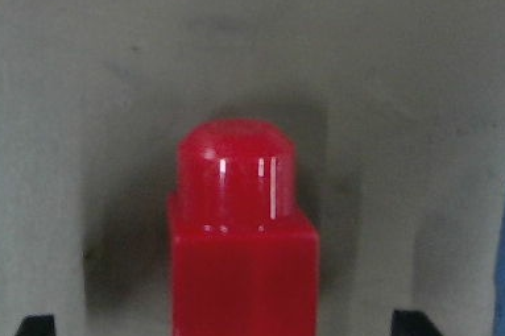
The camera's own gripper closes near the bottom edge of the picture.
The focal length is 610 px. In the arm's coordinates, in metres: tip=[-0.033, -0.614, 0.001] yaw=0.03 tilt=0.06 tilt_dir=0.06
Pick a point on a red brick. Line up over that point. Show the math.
Red brick: at (244, 278)
Where the gripper would land: (220, 332)
Offset right in the image ≈ 0.002 m
Offset up in the image ≈ 0.026 m
Image right, in the arm's axes = (cos(yaw), sin(yaw)) = (cos(0.03), sin(0.03)) = (1.000, 0.030)
Image up, in the arm's axes = (-sin(yaw), cos(yaw)) = (-0.030, 1.000)
Move = offset right × image right + offset up × image up = 0.002 × (1.000, 0.030) + 0.026 × (-0.030, 1.000) = (0.001, 0.026) m
New position = tip + move = (-0.033, -0.614) + (0.001, 0.026) = (-0.032, -0.588) m
Length of the move = √(0.001² + 0.026²) = 0.026 m
Already lined up (within 0.02 m)? 0.026 ≥ 0.02, so no
